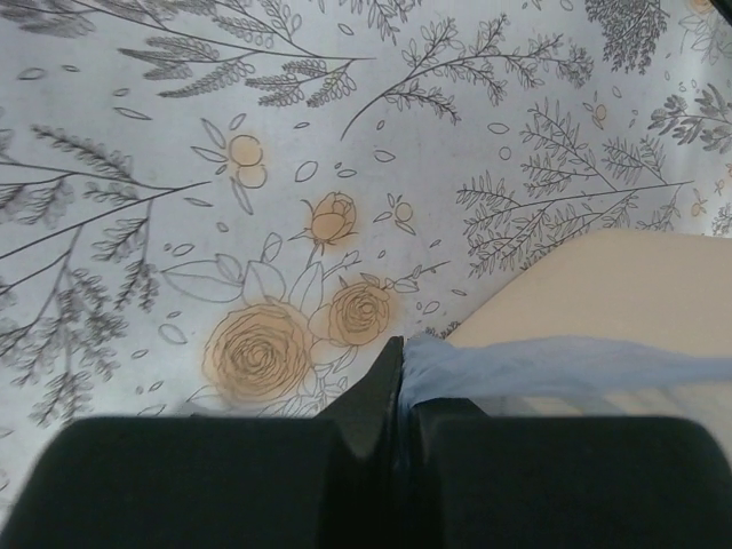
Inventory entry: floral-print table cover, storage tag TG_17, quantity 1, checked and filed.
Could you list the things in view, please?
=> I can see a dark gripper, a thin pale-blue material, a plain beige object with a rounded corner, and a light surface with a floral print.
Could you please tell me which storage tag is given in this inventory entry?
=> TG_17
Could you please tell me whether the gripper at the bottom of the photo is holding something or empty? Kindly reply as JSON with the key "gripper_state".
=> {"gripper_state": "holding something"}
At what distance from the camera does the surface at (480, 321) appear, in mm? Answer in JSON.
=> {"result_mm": 212}
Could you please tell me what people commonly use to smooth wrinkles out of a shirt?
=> A clothes iron
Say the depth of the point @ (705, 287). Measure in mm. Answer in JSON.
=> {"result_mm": 159}
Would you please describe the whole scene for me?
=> A dark gripper reaches in from the bottom of the view, with a thin, pale-blue, soft-looking material caught at its tip. Behind it is a light surface printed with dark outlines of leafy sprigs and orange-tinted flowers. A smooth, plain beige shape with a rounded corner sits on the right.
